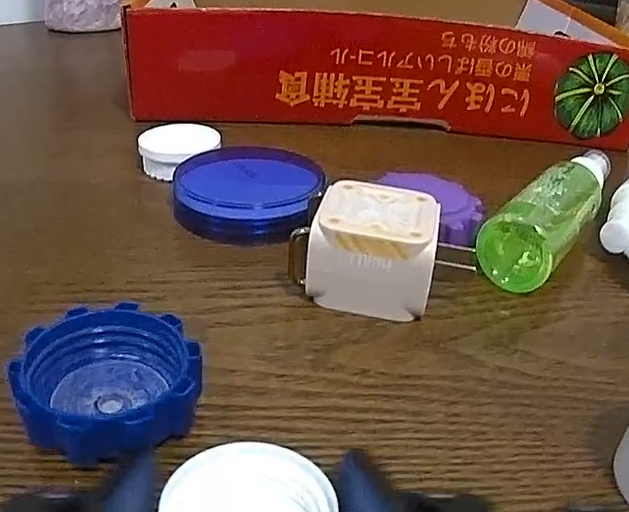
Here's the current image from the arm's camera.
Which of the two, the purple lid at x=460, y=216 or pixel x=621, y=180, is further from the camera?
pixel x=621, y=180
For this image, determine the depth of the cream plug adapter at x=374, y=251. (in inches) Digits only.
8.6
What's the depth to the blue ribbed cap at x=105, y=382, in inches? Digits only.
7.0
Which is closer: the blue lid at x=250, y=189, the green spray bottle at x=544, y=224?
green spray bottle
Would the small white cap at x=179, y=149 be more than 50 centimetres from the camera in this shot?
no
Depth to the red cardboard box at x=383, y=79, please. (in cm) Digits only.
37.9
